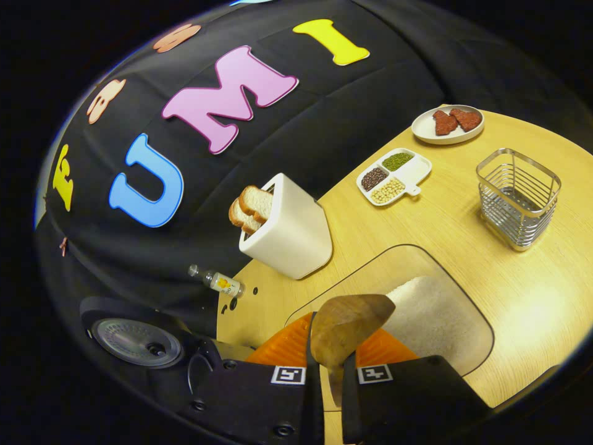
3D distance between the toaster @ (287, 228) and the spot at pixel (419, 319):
257 mm
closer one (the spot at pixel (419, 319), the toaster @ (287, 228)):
the spot at pixel (419, 319)
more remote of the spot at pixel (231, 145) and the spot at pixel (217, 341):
the spot at pixel (231, 145)
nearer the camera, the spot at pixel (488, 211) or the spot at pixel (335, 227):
the spot at pixel (488, 211)
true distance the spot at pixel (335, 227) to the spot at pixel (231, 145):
412 mm
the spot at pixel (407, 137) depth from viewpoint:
441 mm
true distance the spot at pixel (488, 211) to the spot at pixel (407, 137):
380 mm
